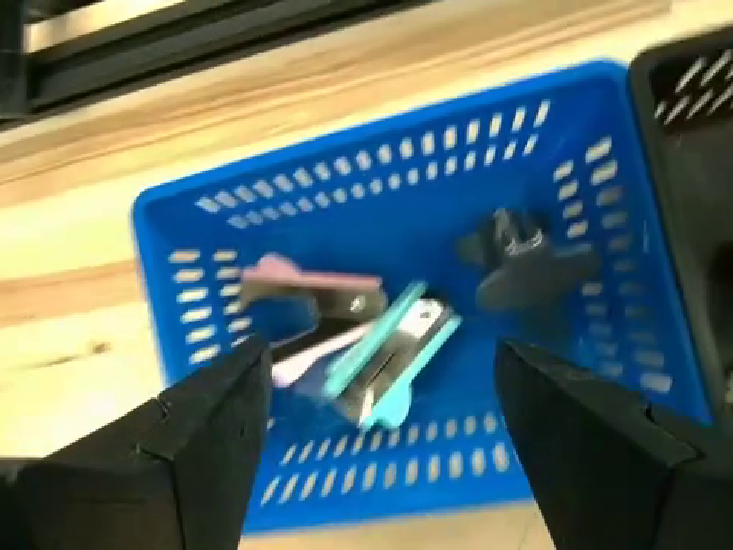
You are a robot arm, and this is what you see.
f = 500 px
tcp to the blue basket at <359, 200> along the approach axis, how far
About 0.099 m along the axis.
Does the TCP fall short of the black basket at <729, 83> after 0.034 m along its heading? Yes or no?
yes
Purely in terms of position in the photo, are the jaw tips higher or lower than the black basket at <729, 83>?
The jaw tips are lower in the photo.
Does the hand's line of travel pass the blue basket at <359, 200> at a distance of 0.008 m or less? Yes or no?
no
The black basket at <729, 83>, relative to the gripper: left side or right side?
Looks like right.
